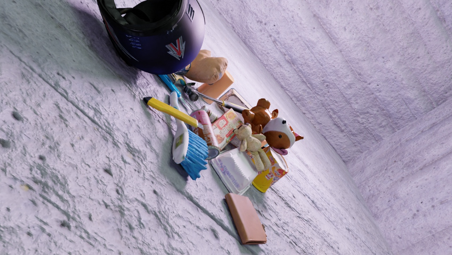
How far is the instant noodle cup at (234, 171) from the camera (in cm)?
95.7
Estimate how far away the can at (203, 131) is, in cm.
90.7
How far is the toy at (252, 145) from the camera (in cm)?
99.4
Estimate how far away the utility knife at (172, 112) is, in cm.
81.1
